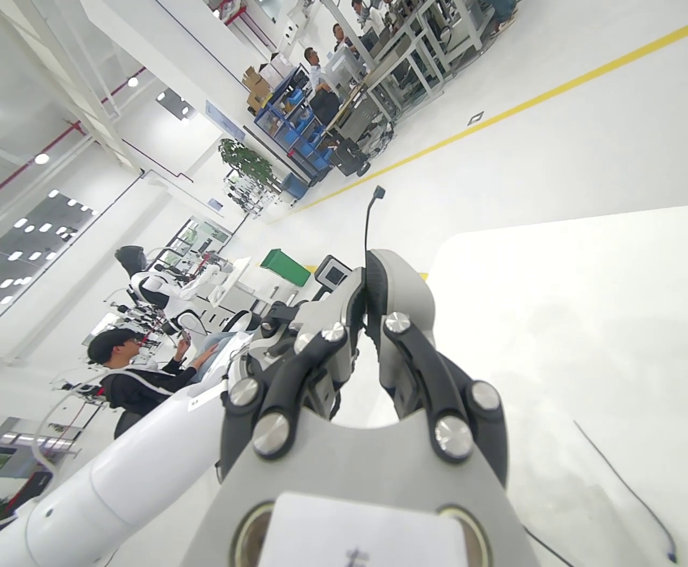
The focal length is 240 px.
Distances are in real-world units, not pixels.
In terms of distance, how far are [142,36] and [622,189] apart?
19.504 feet

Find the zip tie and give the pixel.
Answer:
[366,231]

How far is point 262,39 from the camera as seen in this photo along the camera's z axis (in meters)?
5.34

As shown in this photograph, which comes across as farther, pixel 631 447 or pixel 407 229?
pixel 407 229

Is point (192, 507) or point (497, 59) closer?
point (192, 507)

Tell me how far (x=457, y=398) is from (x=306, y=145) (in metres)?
5.22

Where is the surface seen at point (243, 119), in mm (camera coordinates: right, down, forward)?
(-2185, -2638, 4327)

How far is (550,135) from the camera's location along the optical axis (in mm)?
1465

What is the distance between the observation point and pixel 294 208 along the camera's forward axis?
5075 mm

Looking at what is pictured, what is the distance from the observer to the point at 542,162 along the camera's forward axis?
1397mm

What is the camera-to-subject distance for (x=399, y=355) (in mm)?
83

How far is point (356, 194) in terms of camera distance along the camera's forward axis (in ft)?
10.34

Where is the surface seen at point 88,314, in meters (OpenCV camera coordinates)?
(-5.370, 0.957, 4.662)

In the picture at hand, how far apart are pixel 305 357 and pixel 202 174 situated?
7.42 metres

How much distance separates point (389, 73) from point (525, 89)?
2.12 m

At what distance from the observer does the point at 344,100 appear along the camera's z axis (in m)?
3.63

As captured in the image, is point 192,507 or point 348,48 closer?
point 192,507

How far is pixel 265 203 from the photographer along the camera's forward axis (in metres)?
5.77
